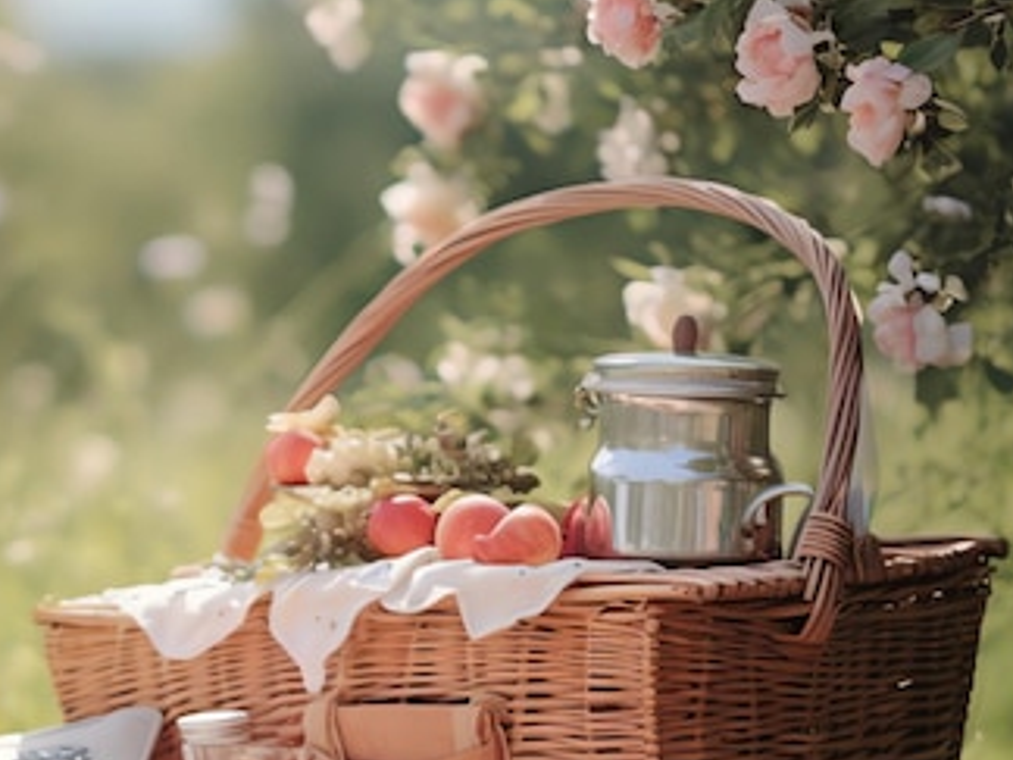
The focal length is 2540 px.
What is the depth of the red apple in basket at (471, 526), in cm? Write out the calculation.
Edge pixels: (439, 513), (507, 513)
Actual span ~ 8.1 cm
Apparent span = 507 - 439 = 68 px
Distance = focal length * actual span / apparent span = 2540 * 8.1 / 68 = 302.6 cm
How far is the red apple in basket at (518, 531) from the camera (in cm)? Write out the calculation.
Edge pixels: (473, 543), (563, 543)
Actual span ~ 10.2 cm
Apparent span = 563 - 473 = 90 px
Distance = focal length * actual span / apparent span = 2540 * 10.2 / 90 = 287.9 cm
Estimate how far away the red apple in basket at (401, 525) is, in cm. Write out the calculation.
Edge pixels: (366, 525), (436, 525)
Actual span ~ 8.7 cm
Apparent span = 436 - 366 = 70 px
Distance = focal length * actual span / apparent span = 2540 * 8.7 / 70 = 315.7 cm
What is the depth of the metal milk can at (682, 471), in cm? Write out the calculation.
Edge pixels: (589, 491), (812, 491)
Actual span ~ 25.8 cm
Apparent span = 812 - 589 = 223 px
Distance = focal length * actual span / apparent span = 2540 * 25.8 / 223 = 293.9 cm
